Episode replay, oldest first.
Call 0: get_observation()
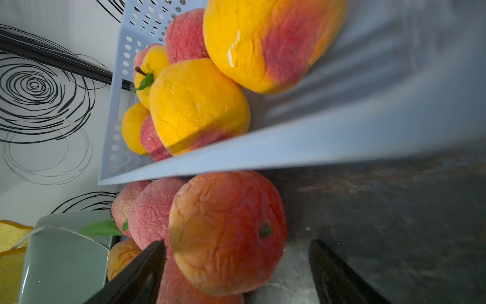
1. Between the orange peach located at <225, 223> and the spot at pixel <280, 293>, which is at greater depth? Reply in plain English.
Out of the orange peach located at <225, 223> and the spot at pixel <280, 293>, the one further from the camera is the spot at pixel <280, 293>.
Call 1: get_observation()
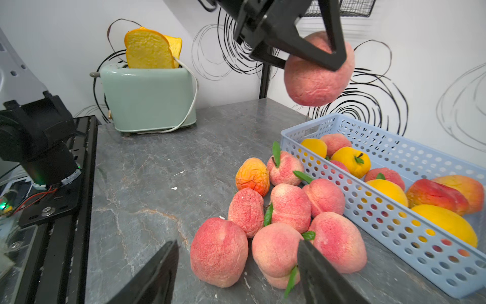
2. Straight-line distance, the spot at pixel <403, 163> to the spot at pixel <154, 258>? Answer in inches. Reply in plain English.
Between the spot at pixel <403, 163> and the spot at pixel <154, 258>, the distance is 21.4 inches.
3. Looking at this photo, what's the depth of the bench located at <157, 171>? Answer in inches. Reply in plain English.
The bench located at <157, 171> lies at roughly 15.0 inches from the camera.
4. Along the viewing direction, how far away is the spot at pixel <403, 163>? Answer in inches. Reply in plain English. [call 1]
The spot at pixel <403, 163> has a depth from the camera of 15.9 inches.
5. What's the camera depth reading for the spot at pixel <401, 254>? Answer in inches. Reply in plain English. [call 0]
The camera sees the spot at pixel <401, 254> at a depth of 2.8 inches.
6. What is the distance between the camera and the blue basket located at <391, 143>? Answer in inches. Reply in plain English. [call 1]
The camera is separated from the blue basket located at <391, 143> by 16.4 inches.
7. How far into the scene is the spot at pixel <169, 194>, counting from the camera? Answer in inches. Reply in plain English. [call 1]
The photo places the spot at pixel <169, 194> at a depth of 13.1 inches.
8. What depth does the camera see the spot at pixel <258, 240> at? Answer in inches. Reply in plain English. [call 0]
The camera's distance to the spot at pixel <258, 240> comes out to 3.0 inches.
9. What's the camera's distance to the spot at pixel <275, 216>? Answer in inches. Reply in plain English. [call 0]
Along the camera's viewing axis, the spot at pixel <275, 216> is 3.5 inches out.
